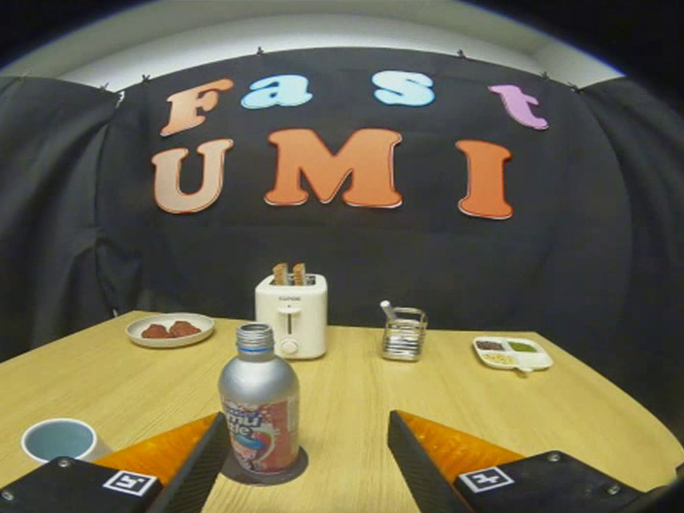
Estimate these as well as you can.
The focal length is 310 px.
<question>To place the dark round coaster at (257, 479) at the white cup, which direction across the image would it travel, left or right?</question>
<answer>Left.</answer>
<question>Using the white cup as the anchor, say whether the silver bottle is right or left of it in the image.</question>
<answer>Right.</answer>
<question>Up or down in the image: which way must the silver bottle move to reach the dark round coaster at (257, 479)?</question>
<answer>Down.</answer>
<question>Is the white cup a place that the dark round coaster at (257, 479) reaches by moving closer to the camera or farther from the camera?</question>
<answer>Closer.</answer>
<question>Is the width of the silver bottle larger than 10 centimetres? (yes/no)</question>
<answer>No.</answer>
